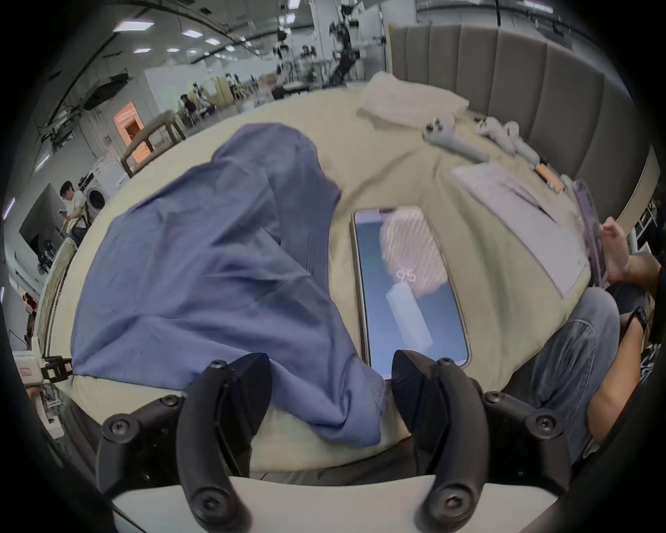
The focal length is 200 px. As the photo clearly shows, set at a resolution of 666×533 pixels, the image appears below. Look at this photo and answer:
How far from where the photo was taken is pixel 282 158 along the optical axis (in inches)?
10.37

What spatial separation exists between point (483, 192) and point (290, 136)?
0.329 metres

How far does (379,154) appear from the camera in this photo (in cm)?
25.3

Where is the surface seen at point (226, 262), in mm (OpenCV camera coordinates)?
(-119, -5, 199)

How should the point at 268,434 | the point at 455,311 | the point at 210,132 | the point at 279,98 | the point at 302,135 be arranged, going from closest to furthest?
the point at 268,434 < the point at 455,311 < the point at 302,135 < the point at 210,132 < the point at 279,98

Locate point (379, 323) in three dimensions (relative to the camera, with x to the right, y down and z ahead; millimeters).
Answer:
(31, 38, 126)

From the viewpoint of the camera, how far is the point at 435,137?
26.1 centimetres

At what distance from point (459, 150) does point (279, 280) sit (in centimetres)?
33.8

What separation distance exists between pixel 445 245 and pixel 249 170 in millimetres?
275

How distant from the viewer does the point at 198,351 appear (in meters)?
0.163

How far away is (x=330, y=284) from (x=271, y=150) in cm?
27.1

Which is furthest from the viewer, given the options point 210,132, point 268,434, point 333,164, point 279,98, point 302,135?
point 279,98

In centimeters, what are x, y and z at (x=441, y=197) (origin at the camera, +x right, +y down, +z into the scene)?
(12.0, -7.7, 19.1)

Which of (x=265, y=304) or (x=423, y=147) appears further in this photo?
(x=423, y=147)

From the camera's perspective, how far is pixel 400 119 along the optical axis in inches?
11.94

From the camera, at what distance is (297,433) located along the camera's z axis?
0.095 meters

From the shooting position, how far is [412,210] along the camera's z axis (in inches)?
7.14

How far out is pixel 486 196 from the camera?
0.613 feet

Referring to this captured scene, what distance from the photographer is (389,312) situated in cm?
12.9

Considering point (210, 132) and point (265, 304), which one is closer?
point (265, 304)

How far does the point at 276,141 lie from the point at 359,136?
0.149 meters

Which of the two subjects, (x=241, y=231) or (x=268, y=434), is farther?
(x=241, y=231)

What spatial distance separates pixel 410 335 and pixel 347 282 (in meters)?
0.061
